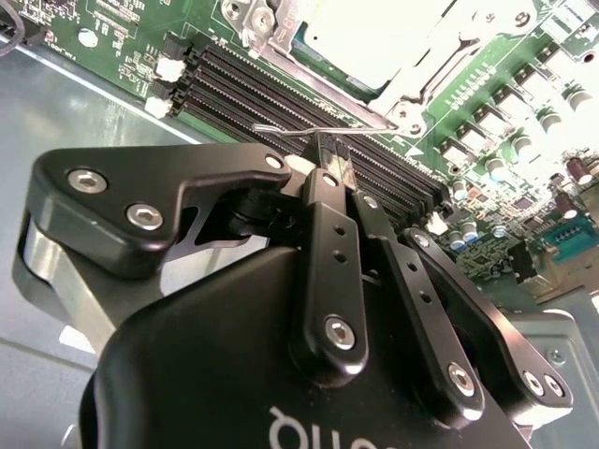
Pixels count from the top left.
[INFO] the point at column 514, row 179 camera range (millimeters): 187
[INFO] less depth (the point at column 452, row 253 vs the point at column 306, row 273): point at column 306, row 273
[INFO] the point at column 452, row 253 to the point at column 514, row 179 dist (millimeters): 61
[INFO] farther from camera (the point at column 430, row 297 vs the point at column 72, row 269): point at column 430, row 297
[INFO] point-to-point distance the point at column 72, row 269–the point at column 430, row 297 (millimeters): 81
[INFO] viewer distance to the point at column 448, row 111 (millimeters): 167
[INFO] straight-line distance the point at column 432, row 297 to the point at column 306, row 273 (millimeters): 37
